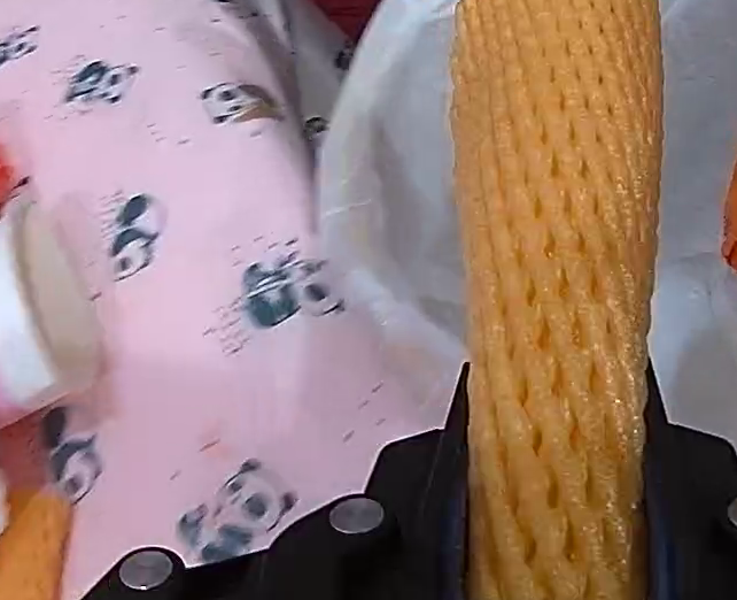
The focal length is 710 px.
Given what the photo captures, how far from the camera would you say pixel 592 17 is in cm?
12.2

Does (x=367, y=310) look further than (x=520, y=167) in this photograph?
Yes

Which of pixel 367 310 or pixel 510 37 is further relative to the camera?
pixel 367 310

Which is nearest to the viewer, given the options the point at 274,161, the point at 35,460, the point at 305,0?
the point at 35,460

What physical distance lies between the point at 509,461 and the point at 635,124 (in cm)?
6.3

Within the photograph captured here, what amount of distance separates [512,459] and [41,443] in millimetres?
184

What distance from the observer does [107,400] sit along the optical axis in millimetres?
223

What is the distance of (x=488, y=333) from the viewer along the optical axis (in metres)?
0.10

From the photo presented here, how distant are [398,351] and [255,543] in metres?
0.07

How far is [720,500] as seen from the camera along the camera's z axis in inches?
3.05

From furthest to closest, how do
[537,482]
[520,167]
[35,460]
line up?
[35,460]
[520,167]
[537,482]

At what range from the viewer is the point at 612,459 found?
0.09 metres

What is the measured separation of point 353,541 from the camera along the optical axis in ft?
0.26

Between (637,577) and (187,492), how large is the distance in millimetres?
150

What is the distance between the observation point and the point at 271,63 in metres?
0.32

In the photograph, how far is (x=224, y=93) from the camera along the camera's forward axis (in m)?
0.27

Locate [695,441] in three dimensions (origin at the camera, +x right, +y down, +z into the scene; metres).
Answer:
(0.044, 0.021, 0.089)

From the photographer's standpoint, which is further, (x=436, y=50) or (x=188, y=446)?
(x=436, y=50)

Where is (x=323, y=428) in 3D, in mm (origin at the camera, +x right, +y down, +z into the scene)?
(-14, 37, 203)

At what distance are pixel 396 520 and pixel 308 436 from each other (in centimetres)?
12.3

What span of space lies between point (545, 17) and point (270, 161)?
0.486ft

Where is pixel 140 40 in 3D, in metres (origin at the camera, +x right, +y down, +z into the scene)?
(-0.111, -0.113, 0.301)

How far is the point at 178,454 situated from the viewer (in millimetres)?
209
